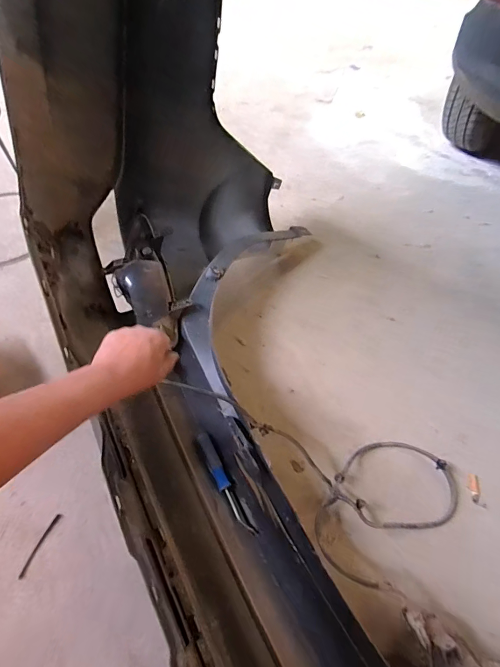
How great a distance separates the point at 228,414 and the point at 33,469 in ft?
1.19

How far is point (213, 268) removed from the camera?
0.72 metres

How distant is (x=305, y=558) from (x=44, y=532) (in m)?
0.42

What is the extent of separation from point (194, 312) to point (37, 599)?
517 mm

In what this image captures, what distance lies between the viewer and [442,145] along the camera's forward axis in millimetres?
1379

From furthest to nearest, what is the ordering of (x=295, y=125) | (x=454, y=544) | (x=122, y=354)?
(x=295, y=125)
(x=454, y=544)
(x=122, y=354)

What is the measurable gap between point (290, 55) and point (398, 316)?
1.88 meters

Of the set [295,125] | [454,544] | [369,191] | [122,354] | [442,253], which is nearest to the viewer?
[122,354]

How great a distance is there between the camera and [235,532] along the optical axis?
1.858ft

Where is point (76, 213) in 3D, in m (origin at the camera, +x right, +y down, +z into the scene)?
(-0.359, -0.247, 0.723)

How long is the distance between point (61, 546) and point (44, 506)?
7.4 centimetres

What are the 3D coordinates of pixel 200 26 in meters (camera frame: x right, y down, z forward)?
(-0.094, -0.585, 0.668)

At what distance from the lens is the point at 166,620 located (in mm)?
409

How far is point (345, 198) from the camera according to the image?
3.743ft

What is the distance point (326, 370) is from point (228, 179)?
0.52 meters

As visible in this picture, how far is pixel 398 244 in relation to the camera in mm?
1015

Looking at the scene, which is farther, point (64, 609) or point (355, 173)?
point (355, 173)

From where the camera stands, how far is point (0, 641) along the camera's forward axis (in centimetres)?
48.9

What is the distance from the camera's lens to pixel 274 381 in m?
0.75

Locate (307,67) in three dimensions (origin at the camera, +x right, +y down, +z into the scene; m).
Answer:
(0.307, -1.416, 1.867)

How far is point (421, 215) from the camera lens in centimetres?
108.7

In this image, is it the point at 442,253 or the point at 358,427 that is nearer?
the point at 358,427

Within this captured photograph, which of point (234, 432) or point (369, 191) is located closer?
point (234, 432)
